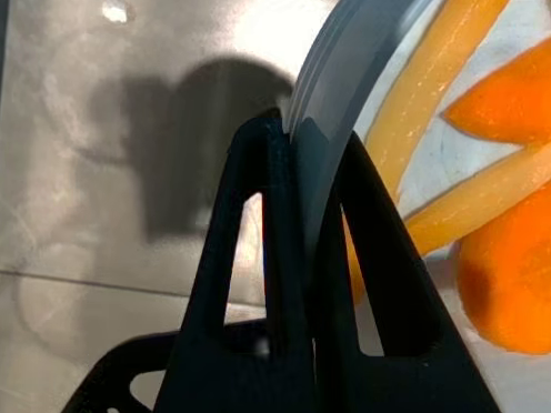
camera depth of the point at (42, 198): 743 mm
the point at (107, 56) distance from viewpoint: 722 mm
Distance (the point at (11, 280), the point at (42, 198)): 96 mm
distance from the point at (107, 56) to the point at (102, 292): 249 mm
